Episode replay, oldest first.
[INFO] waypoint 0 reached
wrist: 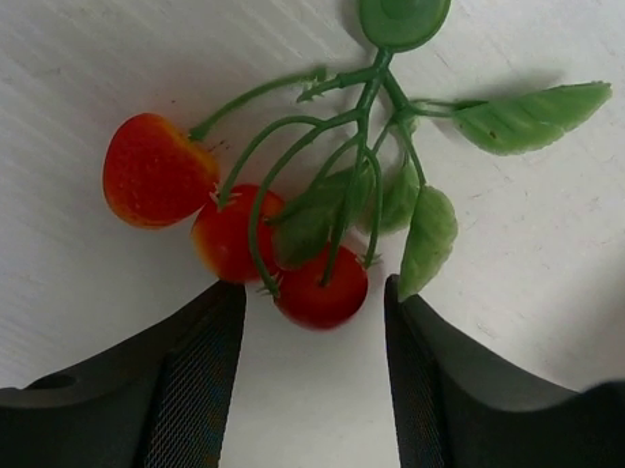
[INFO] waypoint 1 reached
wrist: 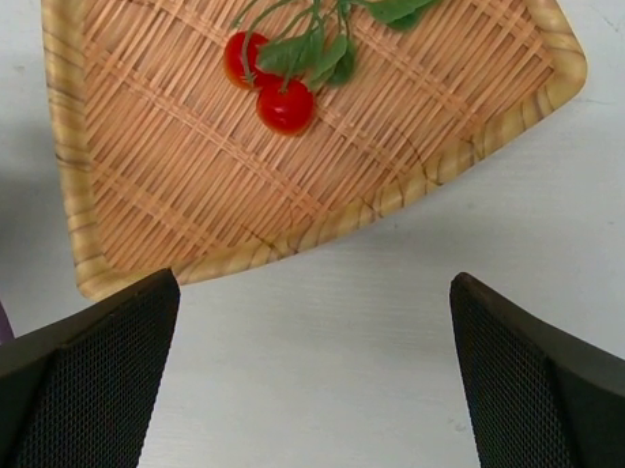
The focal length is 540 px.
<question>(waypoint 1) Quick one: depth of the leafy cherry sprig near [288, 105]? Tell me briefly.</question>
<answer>About 23.0 centimeters.</answer>
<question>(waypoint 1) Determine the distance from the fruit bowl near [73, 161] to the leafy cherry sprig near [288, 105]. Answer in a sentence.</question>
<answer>It comes to 9.9 centimeters.</answer>
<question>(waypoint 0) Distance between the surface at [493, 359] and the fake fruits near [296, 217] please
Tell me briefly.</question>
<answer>Around 5.7 centimeters.</answer>
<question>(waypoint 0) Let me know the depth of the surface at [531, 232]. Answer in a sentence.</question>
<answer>Its depth is about 14.7 centimeters.</answer>
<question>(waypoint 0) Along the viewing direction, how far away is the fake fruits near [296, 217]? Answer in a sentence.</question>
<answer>It's about 12.6 centimeters away.</answer>
